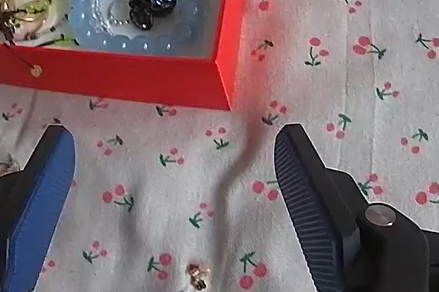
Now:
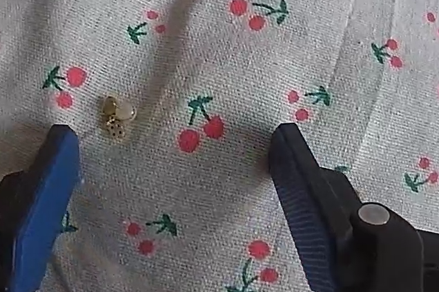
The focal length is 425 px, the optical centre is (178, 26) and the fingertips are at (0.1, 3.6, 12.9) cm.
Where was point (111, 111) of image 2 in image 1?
[194, 273]
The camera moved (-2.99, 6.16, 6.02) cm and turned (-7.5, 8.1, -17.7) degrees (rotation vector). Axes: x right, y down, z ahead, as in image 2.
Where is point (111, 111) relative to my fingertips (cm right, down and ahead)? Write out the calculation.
Match in image 1: (194, 273)
Lens distortion: too large to triangulate
Depth by eye ~ 12.2 cm
Right of the camera = (x - centre x) * depth / focal length = (111 - 178) * 12.2 / 425 = -1.9 cm
Down from the camera = (y - centre y) * depth / focal length = (111 - 26) * 12.2 / 425 = 2.4 cm
From the fingertips = (right, down, depth) - fingertips = (-1.9, 2.4, 12.2) - (0.1, 3.6, 12.9) = (-2.0, -1.2, -0.7) cm
Between the fingers? maybe
